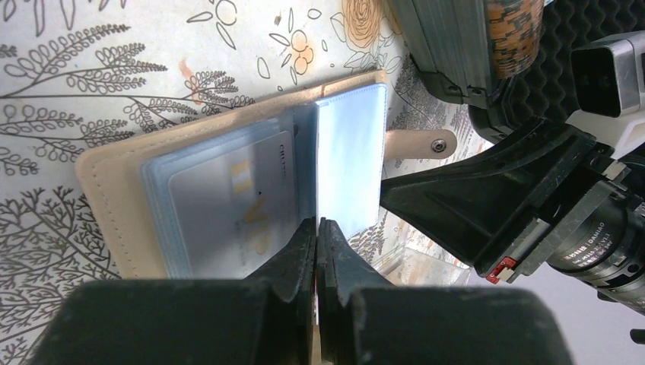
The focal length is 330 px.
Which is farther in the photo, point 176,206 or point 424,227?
point 424,227

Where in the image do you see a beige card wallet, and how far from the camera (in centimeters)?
(114, 190), 9.3 centimeters

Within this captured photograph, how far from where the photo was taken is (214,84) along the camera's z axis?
0.112 metres

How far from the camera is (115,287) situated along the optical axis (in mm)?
33

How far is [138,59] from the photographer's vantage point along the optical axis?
9.1 centimetres

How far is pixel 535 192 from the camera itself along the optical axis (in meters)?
0.185

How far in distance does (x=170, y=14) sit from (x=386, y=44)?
0.432ft

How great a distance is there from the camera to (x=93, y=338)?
30mm

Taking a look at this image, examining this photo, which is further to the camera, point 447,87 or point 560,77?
point 560,77

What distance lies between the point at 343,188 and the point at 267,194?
55mm

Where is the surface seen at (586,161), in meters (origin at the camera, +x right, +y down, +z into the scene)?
(0.145, -0.013, 0.179)

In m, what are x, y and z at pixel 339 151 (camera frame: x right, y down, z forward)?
(0.008, -0.018, 0.173)

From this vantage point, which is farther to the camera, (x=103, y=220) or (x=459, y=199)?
(x=459, y=199)

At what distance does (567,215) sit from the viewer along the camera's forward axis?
0.583ft

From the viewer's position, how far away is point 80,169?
0.085 metres

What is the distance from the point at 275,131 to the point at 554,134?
16.0 centimetres

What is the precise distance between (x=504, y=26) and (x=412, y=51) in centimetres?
4.9

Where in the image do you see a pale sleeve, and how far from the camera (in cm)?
[350, 152], 18.0 cm

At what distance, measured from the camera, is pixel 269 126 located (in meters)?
0.134
